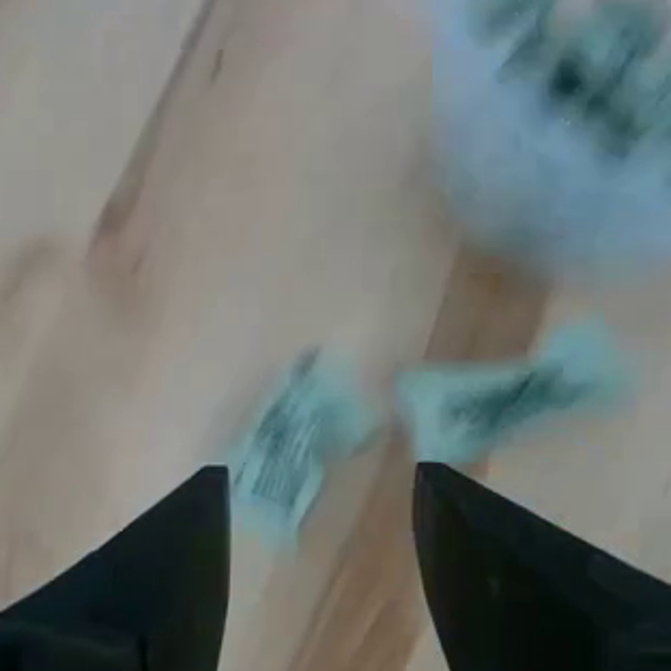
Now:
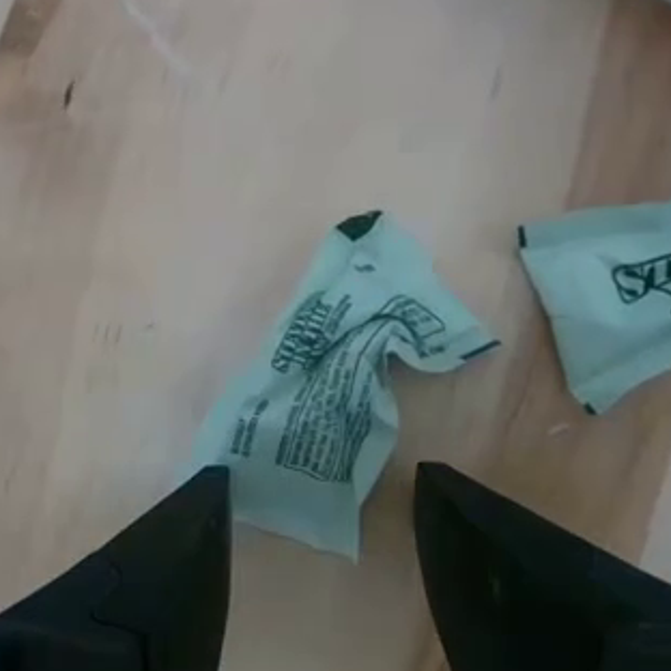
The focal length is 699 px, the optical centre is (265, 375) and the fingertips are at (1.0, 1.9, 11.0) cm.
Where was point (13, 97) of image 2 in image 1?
[107, 261]
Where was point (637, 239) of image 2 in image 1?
[460, 384]
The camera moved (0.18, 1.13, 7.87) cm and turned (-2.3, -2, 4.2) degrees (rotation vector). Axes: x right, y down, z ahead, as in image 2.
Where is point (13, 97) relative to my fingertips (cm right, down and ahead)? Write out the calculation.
Match in image 1: (107, 261)
Lens distortion: small
Without the rotation = (107, 261) rotated by (2.3, 2, -4.2) degrees = (123, 244)
Disparity in y = 244 - 97 = 147 px
Pixels from centre = 244 - 375 = -131 px
Depth = (focal length · move down - pixels from centre · move ahead) / disparity = (699 · 1.13 - (-131) · 7.87) / 147 = (789.87 - (-1030.97)) / 147 = 1820.84 / 147 = 12.4 cm
Right of the camera = (x - centre x) · depth / focal length = (13 - 265) · 12.4 / 699 = -4.5 cm
Down from the camera = (y - centre y) · depth / focal length = (97 - 375) · 12.4 / 699 = -4.9 cm
From the fingertips = (right, down, depth) - fingertips = (-4.5, -4.9, 12.4) - (1.0, 1.9, 11.0) = (-5.5, -6.8, 1.4) cm
Would closing now pinch that exact spot? no
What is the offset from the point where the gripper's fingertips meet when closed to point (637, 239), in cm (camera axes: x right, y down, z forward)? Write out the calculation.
Match in image 1: (460, 384)
Lens distortion: small
Without the rotation = (460, 384) rotated by (2.3, 2, -4.2) degrees = (486, 341)
Disparity in x = 486 - 637 = -151 px
Pixels from centre = 486 - 265 = 221 px
Depth = (focal length · move right - pixels from centre · move ahead) / disparity = (699 · 0.18 - 221 · 7.87) / (-151) = (125.82 - 1739.27) / (-151) = -1613.45 / (-151) = 10.7 cm
Right of the camera = (x - centre x) · depth / focal length = (637 - 265) · 10.7 / 699 = 5.7 cm
Down from the camera = (y - centre y) · depth / focal length = (239 - 375) · 10.7 / 699 = -2.1 cm
From the fingertips = (right, down, depth) - fingertips = (5.7, -2.1, 10.7) - (1.0, 1.9, 11.0) = (4.7, -4.0, -0.3) cm
Would closing now pinch that exact spot? no
